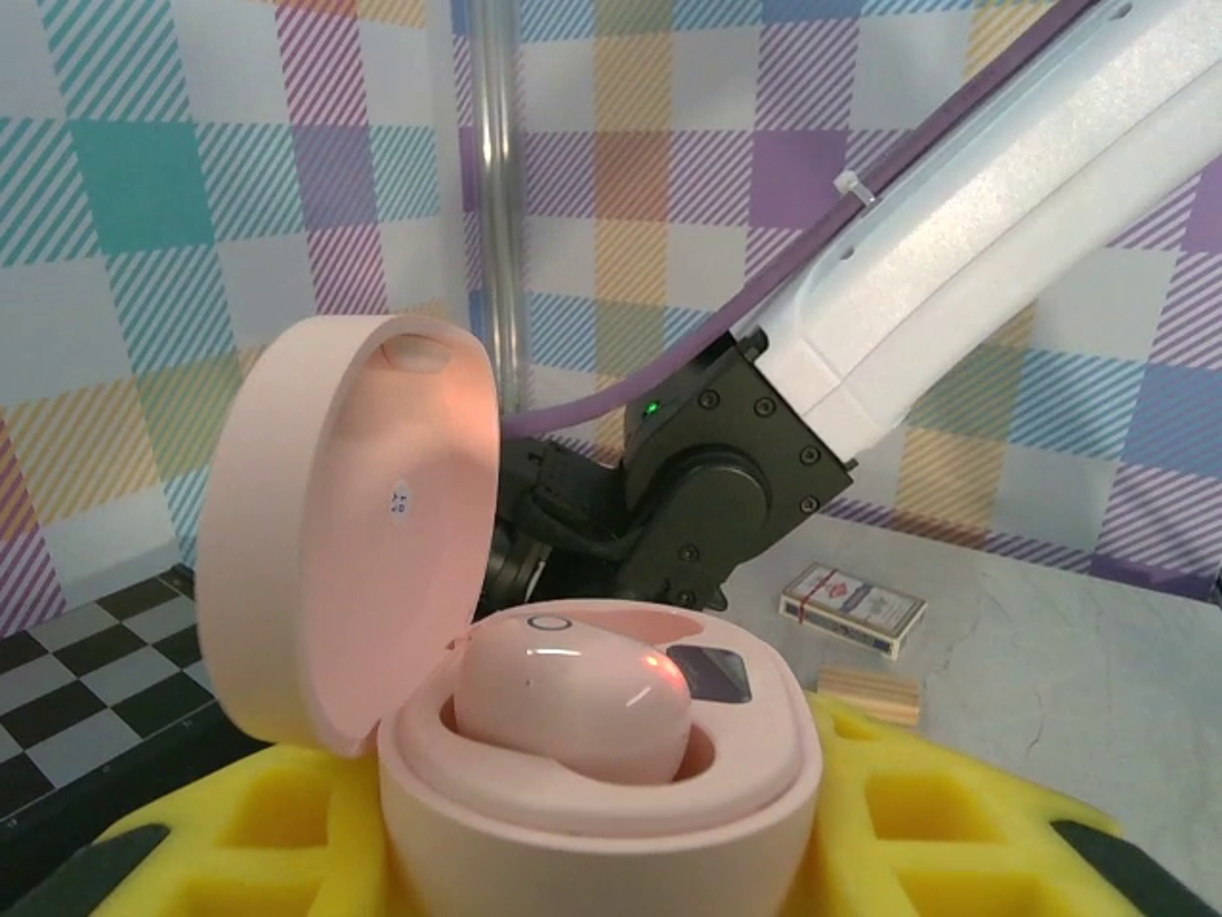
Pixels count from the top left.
Horizontal position check: is the pink charging case at (350, 505) right or left of the small printed box at (829, 600) in the image? left
Which way, left or right, should the wooden block at (888, 698) be dragged across the image to reach the pink charging case at (350, 505)? left
With the pink charging case at (350, 505) as the destination, does the small printed box at (829, 600) travel closer to the camera or farther from the camera? closer
